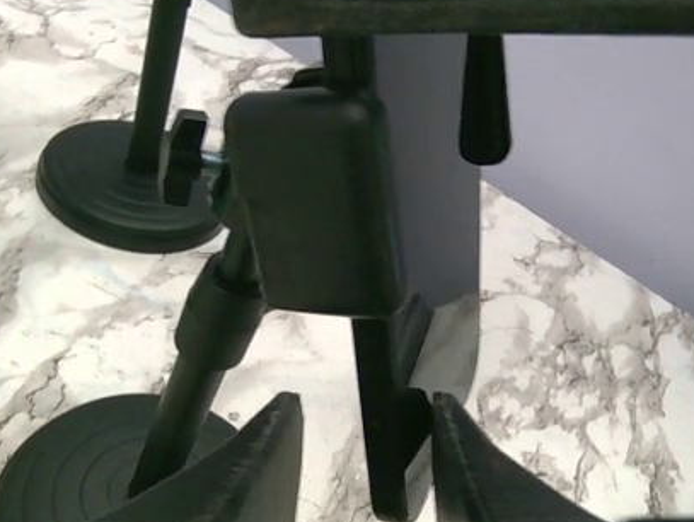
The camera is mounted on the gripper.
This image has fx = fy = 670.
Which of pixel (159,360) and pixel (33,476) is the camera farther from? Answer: pixel (159,360)
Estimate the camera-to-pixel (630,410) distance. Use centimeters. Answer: 44.6 cm
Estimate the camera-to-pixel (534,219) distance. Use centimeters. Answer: 59.9 cm
